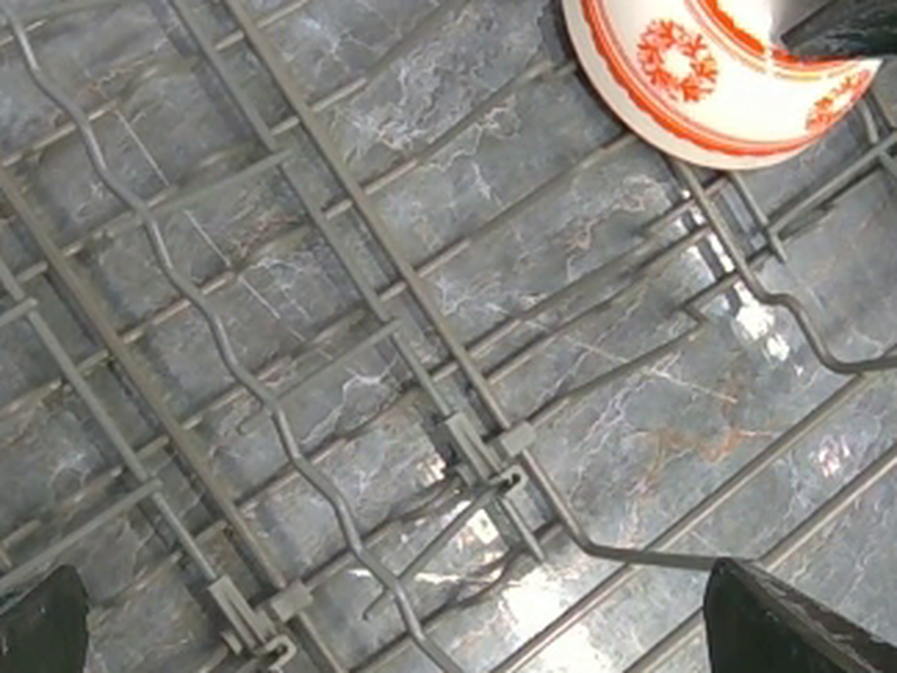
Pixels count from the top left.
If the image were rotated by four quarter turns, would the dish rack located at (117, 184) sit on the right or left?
left
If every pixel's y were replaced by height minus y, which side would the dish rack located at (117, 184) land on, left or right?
left
